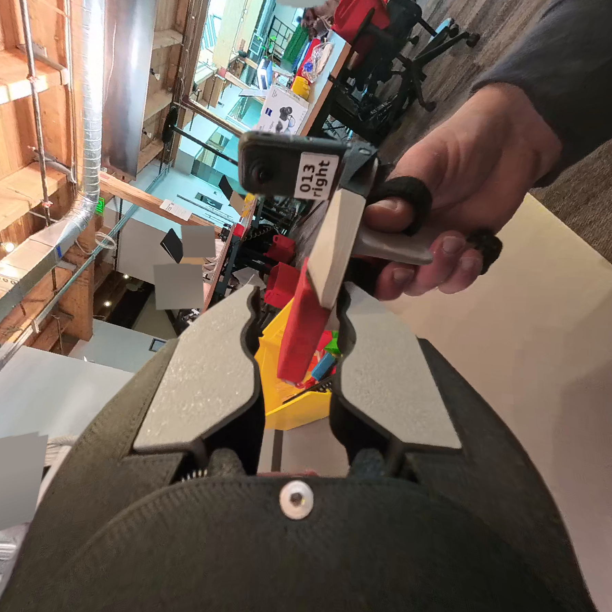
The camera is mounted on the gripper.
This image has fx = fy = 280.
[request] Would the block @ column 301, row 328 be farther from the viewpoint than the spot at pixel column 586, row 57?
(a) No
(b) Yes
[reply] a
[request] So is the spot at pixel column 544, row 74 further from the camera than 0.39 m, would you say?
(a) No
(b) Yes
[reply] a
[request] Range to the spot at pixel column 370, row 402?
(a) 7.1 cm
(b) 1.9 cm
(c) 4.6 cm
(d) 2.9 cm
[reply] a
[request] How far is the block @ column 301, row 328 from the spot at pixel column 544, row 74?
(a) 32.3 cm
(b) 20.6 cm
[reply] b
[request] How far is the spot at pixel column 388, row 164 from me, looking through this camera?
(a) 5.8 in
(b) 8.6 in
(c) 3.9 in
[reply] b
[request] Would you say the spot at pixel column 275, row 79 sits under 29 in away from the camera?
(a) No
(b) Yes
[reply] a
